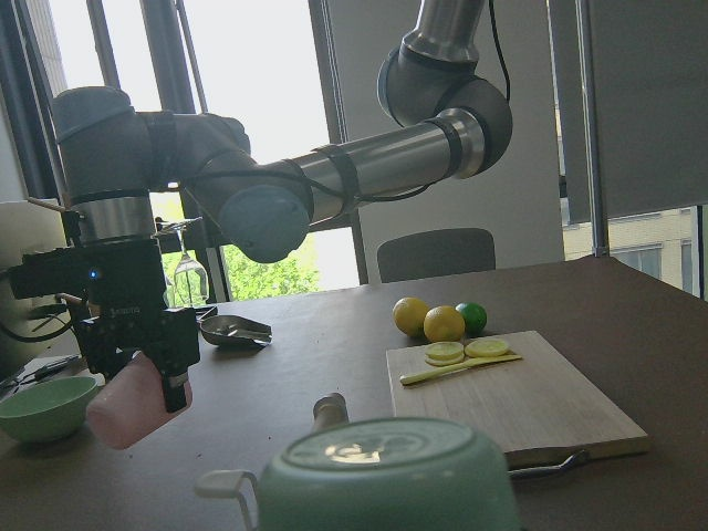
distance from camera to the spot at x=217, y=138?
roughly 53.0 centimeters
The spot at x=34, y=207 — depth?
roughly 115.9 centimeters
What is the distance between the spot at x=34, y=207 and the spot at x=134, y=273, measured point to point?
roughly 86.0 centimeters
What's the range from the camera to the spot at x=123, y=337?
roughly 48.7 centimeters
Which is nearest the camera out of the spot at x=134, y=273 and the spot at x=414, y=372?
the spot at x=134, y=273
How far is the spot at x=123, y=337 from the spot at x=282, y=242?
roughly 17.5 centimeters
How far from the camera would you say the spot at x=282, y=242 is?
roughly 51.8 centimeters
Find the distance between the spot at x=448, y=268 and the camera.
roughly 192.8 centimeters
